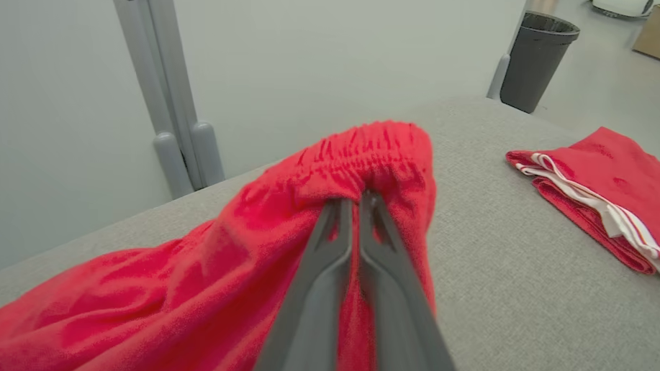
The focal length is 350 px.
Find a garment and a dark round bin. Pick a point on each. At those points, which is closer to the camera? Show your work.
Garment: pixel (635, 205), depth ~ 35.7 cm
Dark round bin: pixel (530, 47), depth ~ 114.1 cm
Comparison: 35.7 < 114.1
Closer to the camera: garment
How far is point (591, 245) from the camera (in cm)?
33.7
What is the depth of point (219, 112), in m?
0.695
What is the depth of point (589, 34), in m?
2.301
